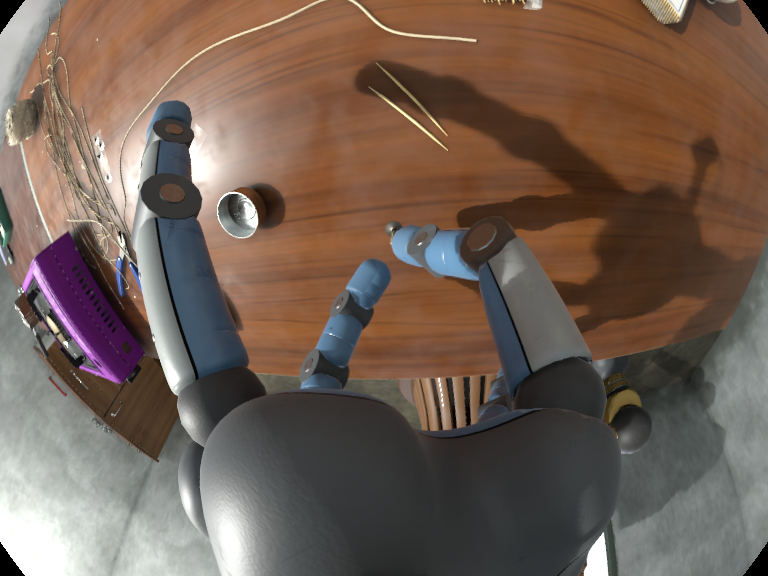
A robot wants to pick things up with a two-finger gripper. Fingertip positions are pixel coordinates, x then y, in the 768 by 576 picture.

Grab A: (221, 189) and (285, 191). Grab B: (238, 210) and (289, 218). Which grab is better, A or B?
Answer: B

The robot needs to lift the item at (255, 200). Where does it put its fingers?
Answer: [[246, 209], [271, 193]]

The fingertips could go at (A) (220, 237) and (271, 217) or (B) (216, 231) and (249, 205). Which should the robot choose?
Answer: B

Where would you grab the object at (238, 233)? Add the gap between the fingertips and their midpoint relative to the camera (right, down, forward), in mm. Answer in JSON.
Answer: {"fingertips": [[216, 176], [254, 251]], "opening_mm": 71, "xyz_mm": [-120, -59, 197]}

